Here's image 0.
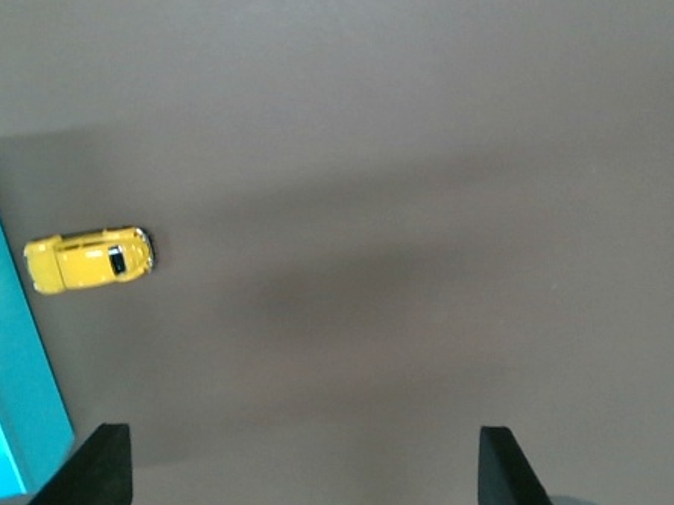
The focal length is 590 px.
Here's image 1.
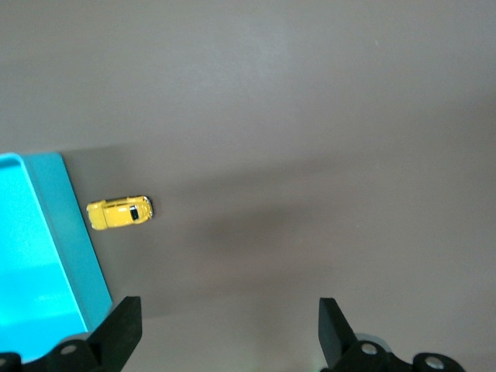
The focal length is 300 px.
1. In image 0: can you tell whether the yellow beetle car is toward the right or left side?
left
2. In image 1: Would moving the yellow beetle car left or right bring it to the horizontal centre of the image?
right
